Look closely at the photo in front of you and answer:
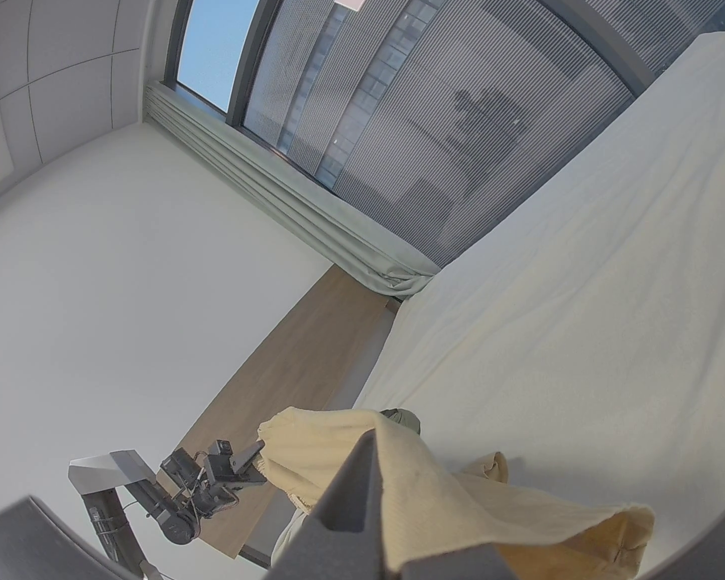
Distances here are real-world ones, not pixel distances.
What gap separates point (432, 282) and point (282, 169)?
1006 millimetres

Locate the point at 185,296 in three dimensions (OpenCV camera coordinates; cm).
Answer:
(-83.8, 2.6, 111.3)

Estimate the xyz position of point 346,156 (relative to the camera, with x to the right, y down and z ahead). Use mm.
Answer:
(-94, -709, 1306)

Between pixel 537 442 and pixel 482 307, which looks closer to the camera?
pixel 537 442

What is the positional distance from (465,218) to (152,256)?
1.609 meters

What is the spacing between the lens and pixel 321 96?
1.150 metres

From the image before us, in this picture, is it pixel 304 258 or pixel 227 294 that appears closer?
pixel 227 294

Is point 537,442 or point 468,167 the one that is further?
point 468,167

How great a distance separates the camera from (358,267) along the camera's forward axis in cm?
142.2

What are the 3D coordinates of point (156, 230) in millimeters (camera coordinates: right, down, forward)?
(-1134, -325, 1214)

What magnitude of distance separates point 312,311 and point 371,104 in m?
1.053

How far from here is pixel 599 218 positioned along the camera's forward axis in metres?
0.422

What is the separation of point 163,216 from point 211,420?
44.63 inches

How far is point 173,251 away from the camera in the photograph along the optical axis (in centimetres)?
119.6

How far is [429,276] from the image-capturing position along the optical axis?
4.547 ft

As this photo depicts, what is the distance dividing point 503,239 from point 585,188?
0.350 m

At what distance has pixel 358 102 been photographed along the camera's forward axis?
3.625ft

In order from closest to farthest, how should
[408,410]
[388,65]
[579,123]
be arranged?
1. [408,410]
2. [579,123]
3. [388,65]

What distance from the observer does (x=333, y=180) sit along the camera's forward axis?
56.20 inches

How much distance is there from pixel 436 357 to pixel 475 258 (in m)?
0.482

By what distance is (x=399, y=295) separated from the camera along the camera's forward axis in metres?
1.442

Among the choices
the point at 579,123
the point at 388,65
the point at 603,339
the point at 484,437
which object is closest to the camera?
the point at 603,339

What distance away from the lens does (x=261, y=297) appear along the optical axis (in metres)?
1.262
